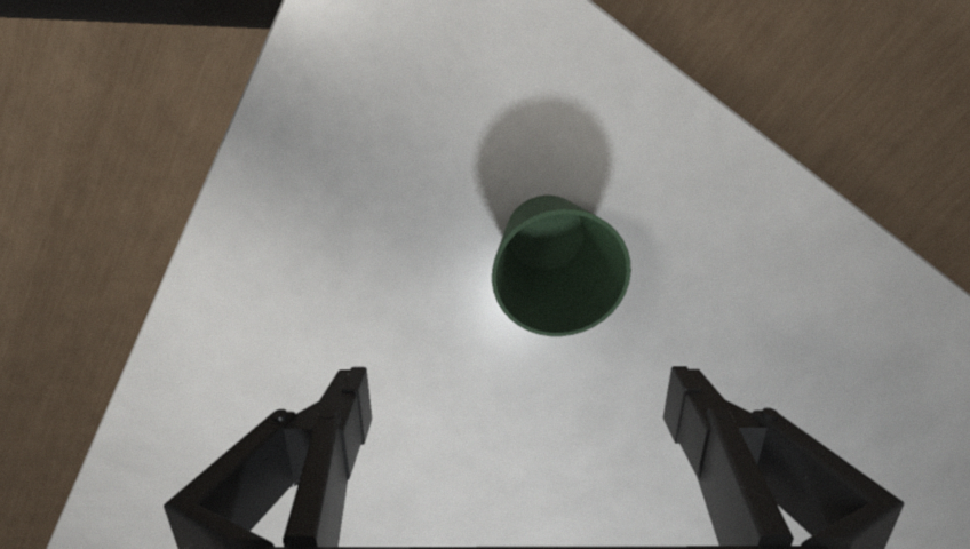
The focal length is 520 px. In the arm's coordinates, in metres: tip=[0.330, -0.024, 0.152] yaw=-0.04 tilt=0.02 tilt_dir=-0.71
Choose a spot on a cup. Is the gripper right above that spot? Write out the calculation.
Cup: at (559, 268)
Going straight down, the gripper lands at: (494, 206)
Offset right in the image: about 0.052 m
Offset up in the image: about -0.050 m
Image right, in the arm's axes = (cos(yaw), sin(yaw)) = (cos(-0.04), sin(-0.04)) = (0.999, -0.040)
Image up, in the arm's axes = (-sin(yaw), cos(yaw)) = (0.040, 0.999)
Move = offset right * image right + offset up * image up = 0.052 * (0.999, -0.040) + (-0.050) * (0.040, 0.999) = (0.050, -0.052) m
Target = tip + move = (0.330, -0.024) + (0.050, -0.052) = (0.380, -0.076) m
Length of the move = sqrt(0.050^2 + (-0.052)^2) = 0.072 m
Lined up (within 0.02 m)? 0.072 >= 0.02, so no
